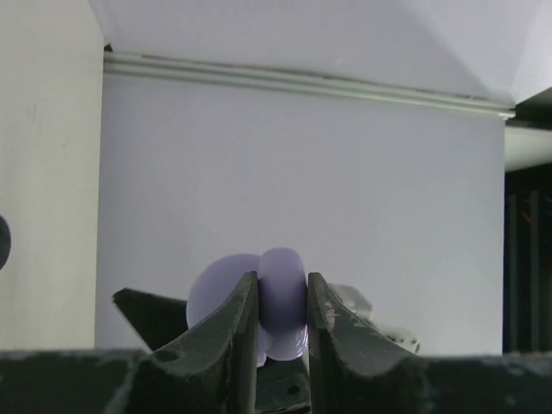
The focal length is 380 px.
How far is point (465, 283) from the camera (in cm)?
90.1
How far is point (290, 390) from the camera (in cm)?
20.9
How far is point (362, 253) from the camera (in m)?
0.838
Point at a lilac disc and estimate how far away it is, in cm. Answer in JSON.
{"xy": [281, 268], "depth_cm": 13.7}
